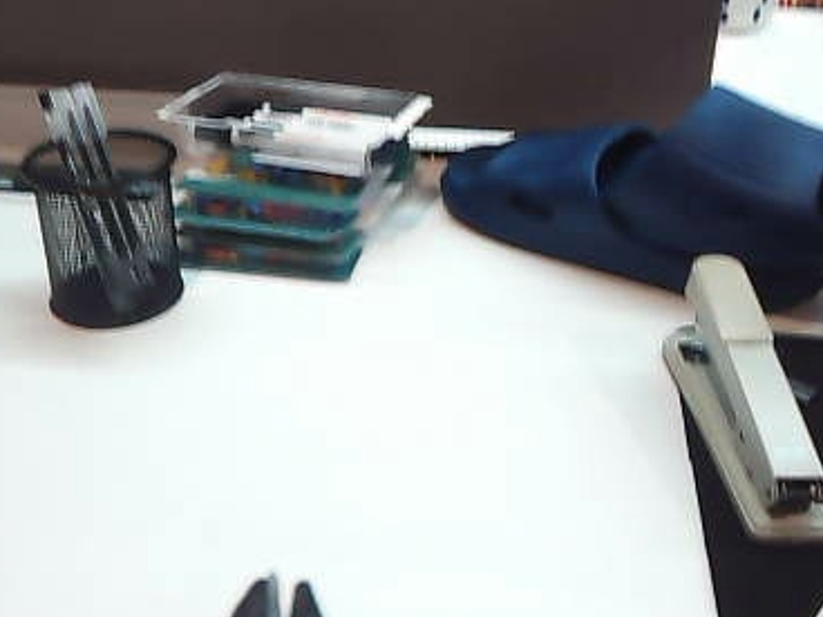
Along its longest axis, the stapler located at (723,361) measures 14.6 cm.
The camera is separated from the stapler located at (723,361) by 49.9 cm.
